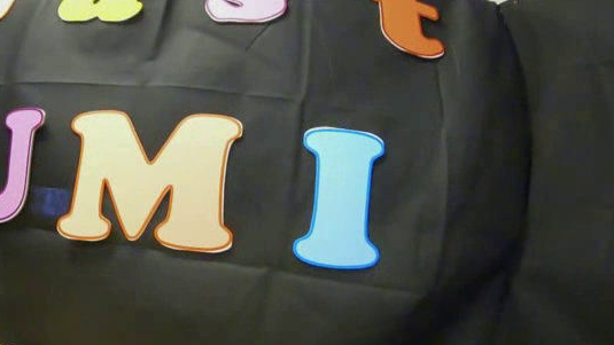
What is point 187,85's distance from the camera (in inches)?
28.10

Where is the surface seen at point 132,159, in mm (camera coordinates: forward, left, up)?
(652, 315, 39)

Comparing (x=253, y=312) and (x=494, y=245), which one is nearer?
(x=253, y=312)

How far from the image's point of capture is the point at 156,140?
670 mm

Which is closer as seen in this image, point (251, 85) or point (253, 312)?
point (253, 312)

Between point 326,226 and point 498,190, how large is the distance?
1.368 feet

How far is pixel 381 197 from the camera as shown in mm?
707

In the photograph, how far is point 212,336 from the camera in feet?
1.98

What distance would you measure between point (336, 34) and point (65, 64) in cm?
58.4

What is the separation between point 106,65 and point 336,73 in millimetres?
468

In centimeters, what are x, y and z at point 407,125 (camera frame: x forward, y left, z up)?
(76.0, -20.9, 11.8)

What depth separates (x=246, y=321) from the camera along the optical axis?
2.022 feet

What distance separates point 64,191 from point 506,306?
97.9 centimetres

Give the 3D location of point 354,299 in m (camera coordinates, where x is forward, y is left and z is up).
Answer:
(0.655, -0.094, -0.252)

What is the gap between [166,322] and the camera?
59.4 centimetres

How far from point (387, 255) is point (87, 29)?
836 mm

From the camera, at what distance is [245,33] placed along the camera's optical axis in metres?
0.77

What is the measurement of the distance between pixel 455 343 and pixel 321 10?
0.86 metres

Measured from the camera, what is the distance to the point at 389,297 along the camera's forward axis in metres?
0.67

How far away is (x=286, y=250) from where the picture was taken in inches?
25.85
